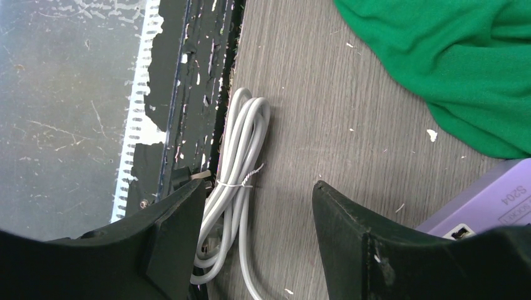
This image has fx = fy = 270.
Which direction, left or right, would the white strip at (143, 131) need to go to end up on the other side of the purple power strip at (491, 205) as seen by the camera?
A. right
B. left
A
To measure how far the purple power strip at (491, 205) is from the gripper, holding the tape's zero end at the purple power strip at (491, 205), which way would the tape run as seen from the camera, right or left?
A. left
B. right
A
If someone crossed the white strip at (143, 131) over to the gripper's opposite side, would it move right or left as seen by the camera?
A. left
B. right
B
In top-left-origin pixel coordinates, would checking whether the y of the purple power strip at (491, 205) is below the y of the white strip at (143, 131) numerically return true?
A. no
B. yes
A
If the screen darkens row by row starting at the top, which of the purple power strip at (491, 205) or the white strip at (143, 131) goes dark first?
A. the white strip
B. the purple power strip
A
